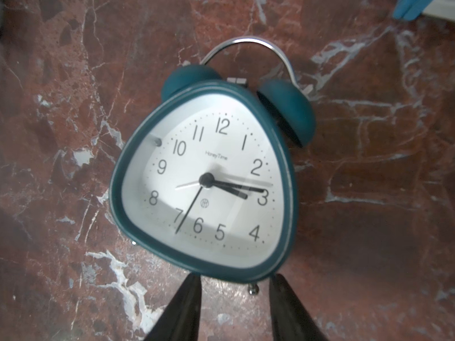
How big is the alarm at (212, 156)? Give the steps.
Real span ≈ 13.7 cm
Edges: (190, 271), (236, 37)
Span in the image = √((236 − 190)² + (271 − 37)²) = 238 px
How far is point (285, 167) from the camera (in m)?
0.073
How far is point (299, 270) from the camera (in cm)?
12.6
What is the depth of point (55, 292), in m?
0.178
